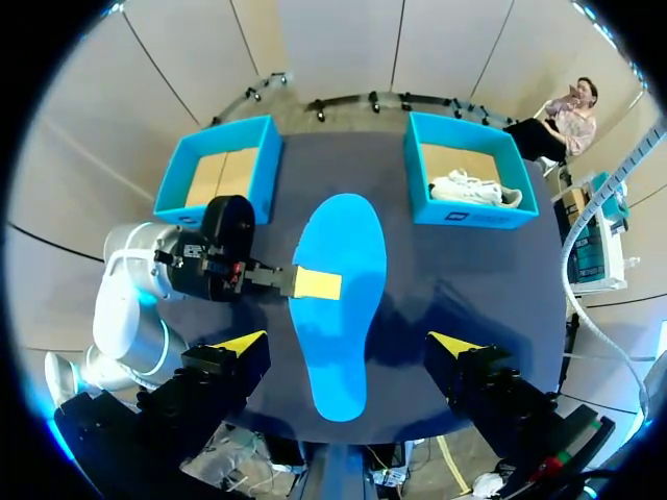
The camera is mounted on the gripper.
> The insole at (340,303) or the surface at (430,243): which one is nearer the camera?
When the insole at (340,303) and the surface at (430,243) are compared by distance to the camera, the closer is the insole at (340,303).
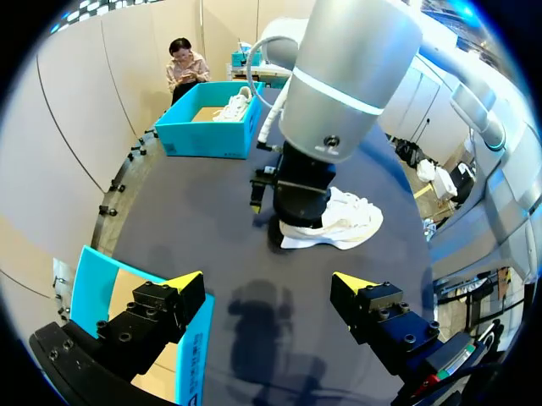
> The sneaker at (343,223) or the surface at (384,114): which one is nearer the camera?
When the sneaker at (343,223) and the surface at (384,114) are compared by distance to the camera, the closer is the sneaker at (343,223).
